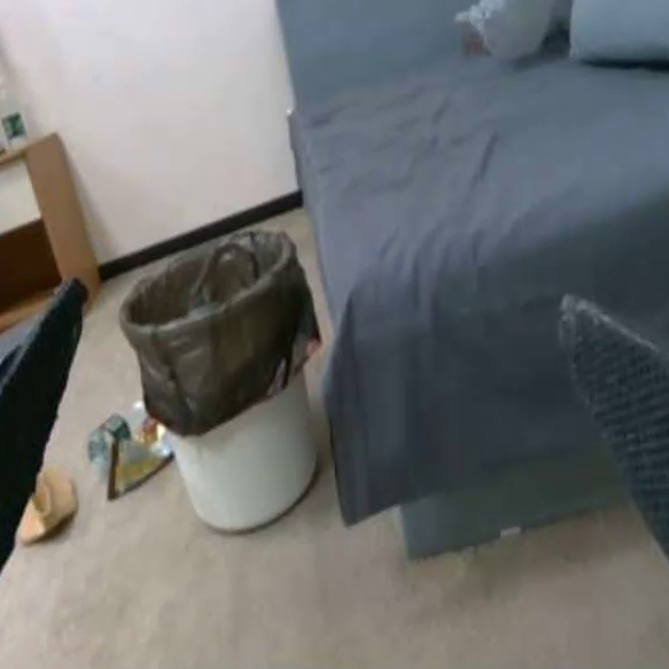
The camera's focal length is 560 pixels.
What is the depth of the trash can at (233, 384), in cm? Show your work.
Physical size ≈ 21.6 cm
Opposite edges: (149, 412), (304, 362)
Apparent size = √((304 − 149)² + (412 − 362)²) = 163 px
Depth = focal length × physical size ÷ apparent size = 560 × 21.6 ÷ 163 = 74.2 cm
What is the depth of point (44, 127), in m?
1.877
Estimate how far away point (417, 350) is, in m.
0.524
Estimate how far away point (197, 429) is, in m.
0.709
